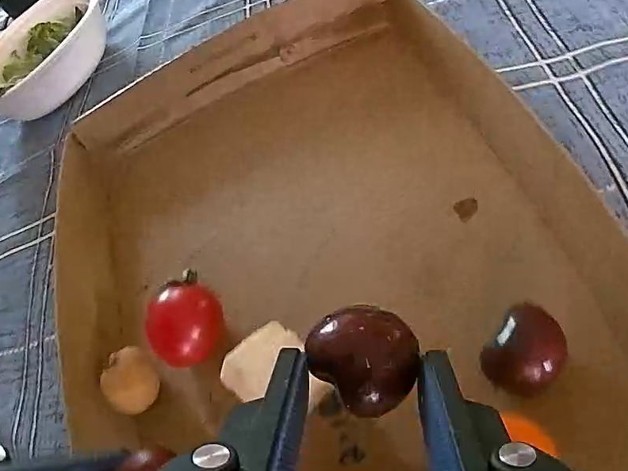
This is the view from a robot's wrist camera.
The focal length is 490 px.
Q: Seen in the photo, is the dark red wrinkled fruit at 525,356 positioned left or right of the rounder dark red fruit at 361,349?
A: right
Q: Hey, can you tell me if the rounder dark red fruit at 361,349 is narrower than 1 cm?
A: No.
Q: To reach the dark red wrinkled fruit at 525,356, does the white bowl at 75,59 need to go left or right, judging by the image?
A: right
Q: On the screen, which way vertically is the rounder dark red fruit at 361,349 from the white bowl at 75,59? Up or down?
A: down
Q: Imagine the robot picked up the white bowl at 75,59 and placed it at the dark red wrinkled fruit at 525,356. Would it have moved the object closer to the camera or farther from the camera?
A: closer
Q: With the white bowl at 75,59 as the fixed target, is the dark red wrinkled fruit at 525,356 moved down or up in the image?
A: up
